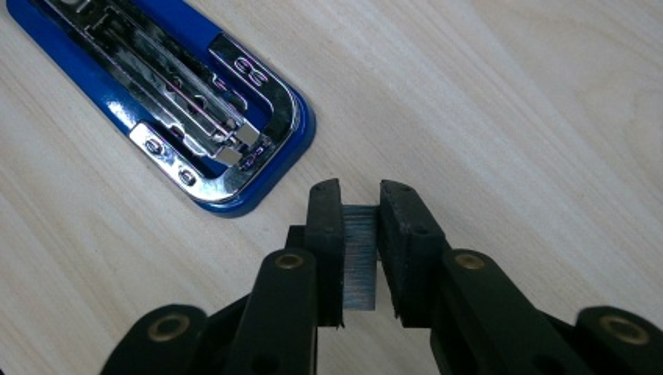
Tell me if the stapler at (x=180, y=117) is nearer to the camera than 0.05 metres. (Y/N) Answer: N.
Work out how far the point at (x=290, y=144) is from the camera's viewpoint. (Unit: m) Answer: Approx. 0.126 metres.
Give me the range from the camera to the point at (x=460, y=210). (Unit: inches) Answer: Approx. 5.2 inches.
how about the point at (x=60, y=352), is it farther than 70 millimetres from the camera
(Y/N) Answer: Y.
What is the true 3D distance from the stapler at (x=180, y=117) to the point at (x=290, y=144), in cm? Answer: Approx. 4.1 centimetres.
